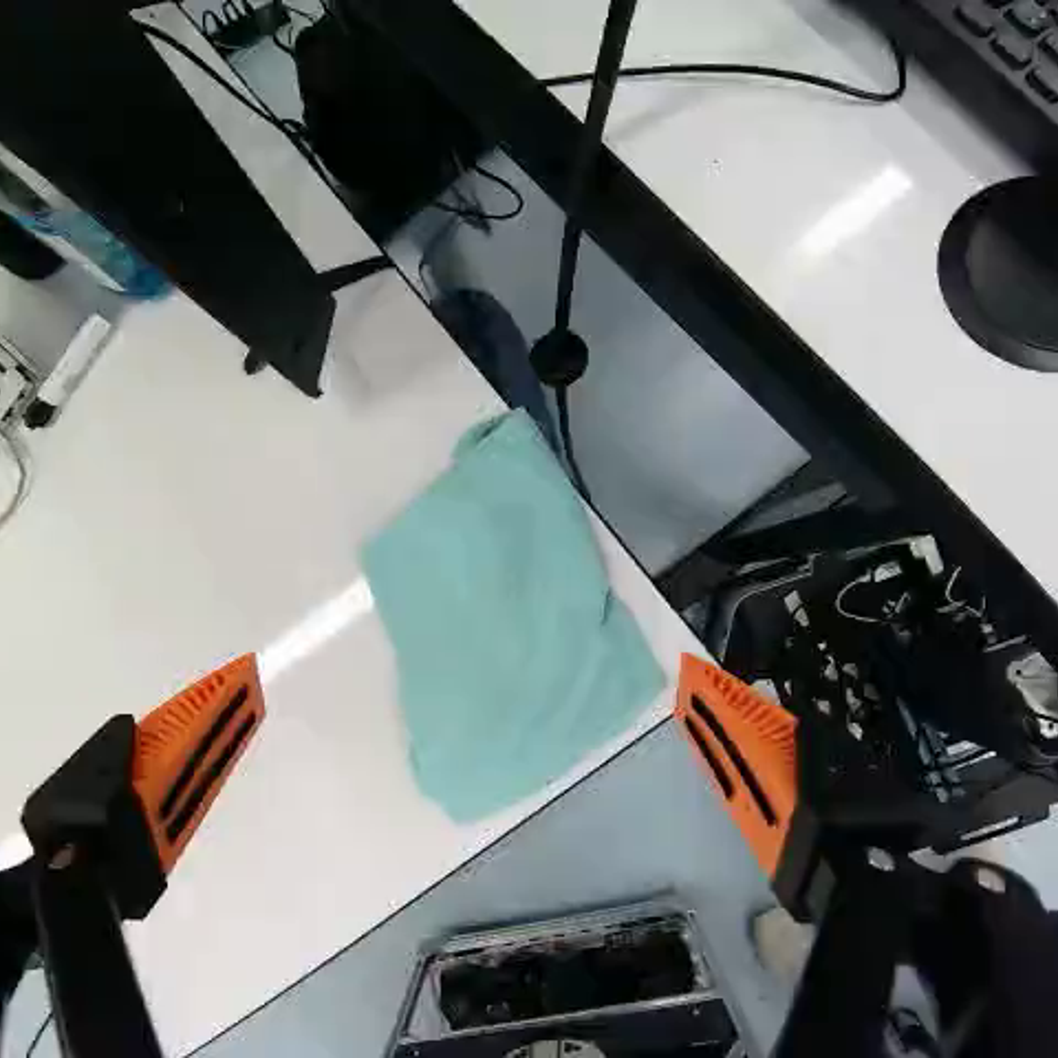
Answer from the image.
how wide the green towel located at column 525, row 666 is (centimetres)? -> ~16.3 cm
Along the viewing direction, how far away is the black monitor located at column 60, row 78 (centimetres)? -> ~17.4 cm
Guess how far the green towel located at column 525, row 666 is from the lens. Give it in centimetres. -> ~36.3 cm
